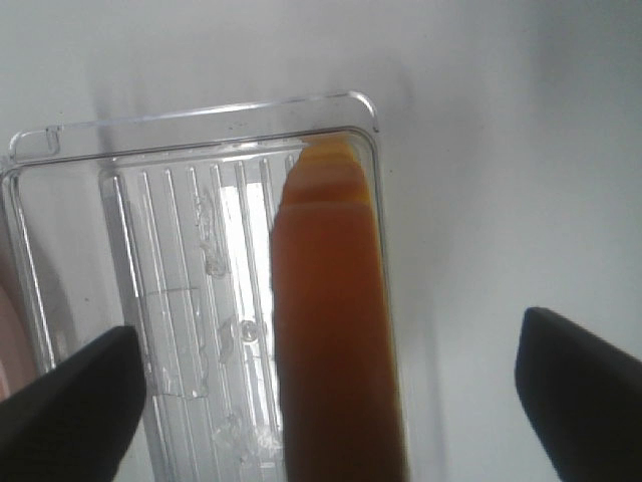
From the lens, the surface at (3,168) is about 23.0 cm away.
From the viewpoint of this photo, the surface at (216,30) is 20.7 cm away.
Judging by eye, the surface at (45,168) is 22.7 cm from the camera.
Between the surface at (388,215) and the surface at (568,357), the one closer to the camera is the surface at (568,357).
The surface at (405,90) has a depth from the camera of 20.2 cm.
